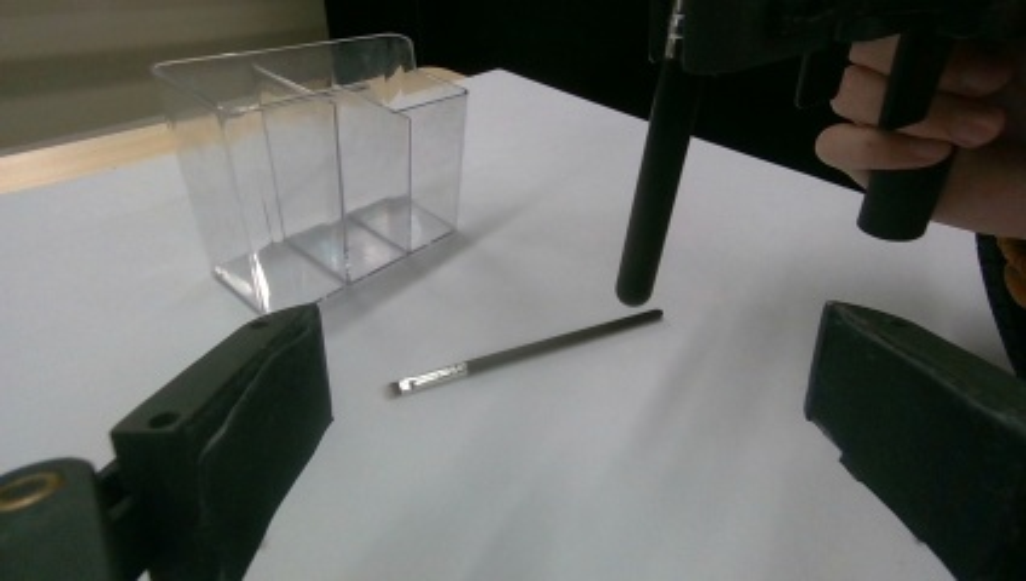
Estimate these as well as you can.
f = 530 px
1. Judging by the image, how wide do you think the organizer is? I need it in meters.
~0.133 meters
